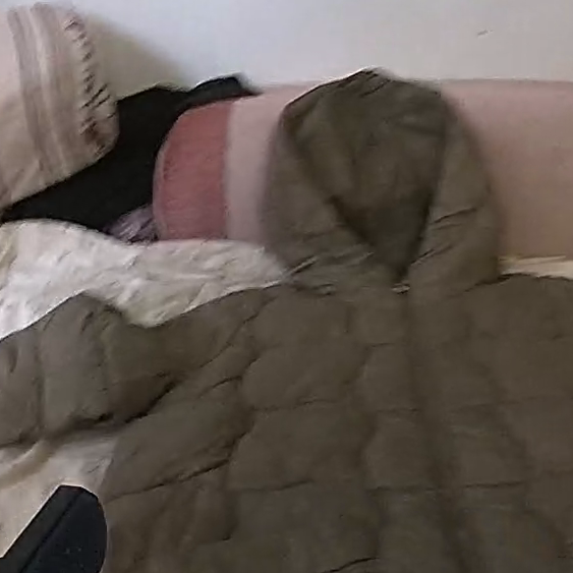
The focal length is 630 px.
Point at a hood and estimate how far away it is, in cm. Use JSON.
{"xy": [378, 191], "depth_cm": 76.1}
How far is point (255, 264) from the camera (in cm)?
78.9
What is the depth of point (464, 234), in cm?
73.0
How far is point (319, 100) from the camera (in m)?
0.733
